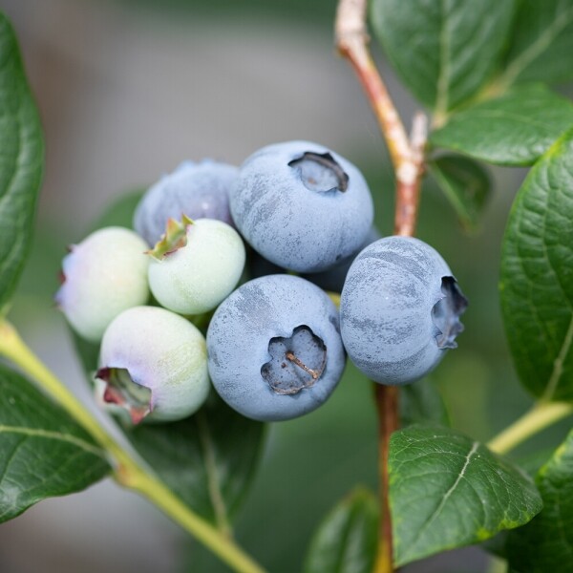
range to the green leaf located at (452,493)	4.8 in
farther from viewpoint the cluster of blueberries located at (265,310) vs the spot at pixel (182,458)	the spot at pixel (182,458)
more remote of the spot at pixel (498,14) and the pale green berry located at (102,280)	the spot at pixel (498,14)
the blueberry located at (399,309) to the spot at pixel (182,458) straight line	2.1 in
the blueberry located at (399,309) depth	4.9 in
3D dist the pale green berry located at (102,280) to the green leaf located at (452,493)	1.9 in
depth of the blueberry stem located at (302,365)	5.1 in
